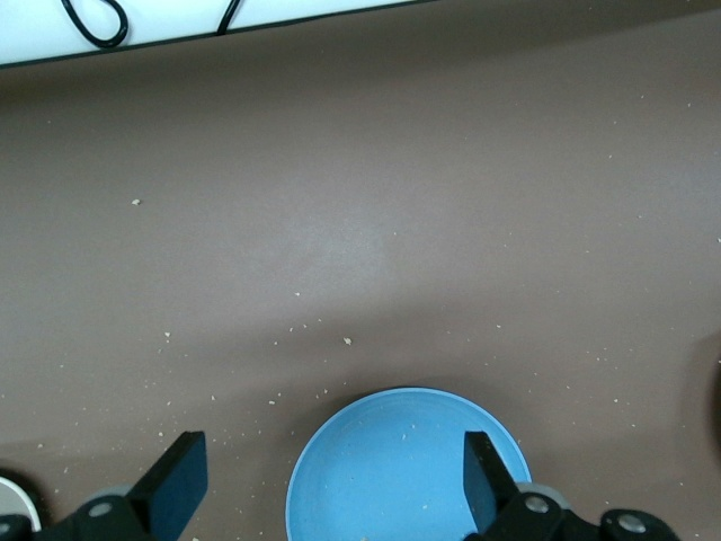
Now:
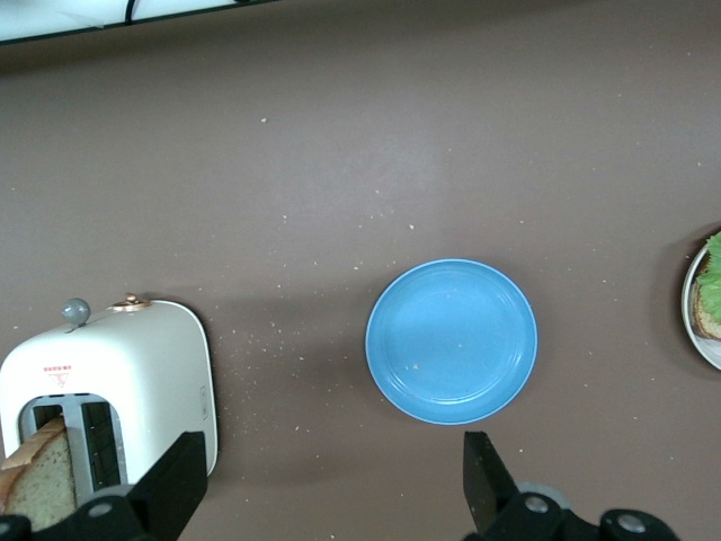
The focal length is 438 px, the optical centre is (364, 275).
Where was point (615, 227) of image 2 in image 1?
[622, 326]
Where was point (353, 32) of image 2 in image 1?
[257, 83]
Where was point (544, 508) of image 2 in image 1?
on the gripper
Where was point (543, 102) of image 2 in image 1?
[514, 167]
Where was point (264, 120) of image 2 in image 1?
[136, 201]
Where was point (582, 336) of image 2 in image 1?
[594, 479]
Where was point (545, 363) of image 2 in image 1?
hidden
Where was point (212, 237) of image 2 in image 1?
[61, 367]
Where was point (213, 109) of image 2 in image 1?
[63, 189]
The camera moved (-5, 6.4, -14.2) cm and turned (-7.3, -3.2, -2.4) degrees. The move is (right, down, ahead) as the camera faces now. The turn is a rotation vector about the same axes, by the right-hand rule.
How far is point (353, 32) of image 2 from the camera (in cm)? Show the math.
Same point in image 1: (257, 83)
Lens distortion: small
Without the rotation = (257, 83) rotated by (7.3, 3.2, 2.4) degrees = (286, 11)
Shift in x = 286 − 353 = -67 px
Pixels from centre = 286 − 364 = -78 px
Depth = (focal length × move right − pixels from centre × move ahead) ÷ shift = (438 × (-5) − (-78) × (-14.2)) ÷ (-67) = (-2190 − 1107.6) ÷ (-67) = -3297.6 ÷ (-67) = 49.2 cm
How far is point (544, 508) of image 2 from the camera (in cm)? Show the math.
Same point in image 1: it moves with the camera, so can't triangulate
Depth ≈ 10.1 cm
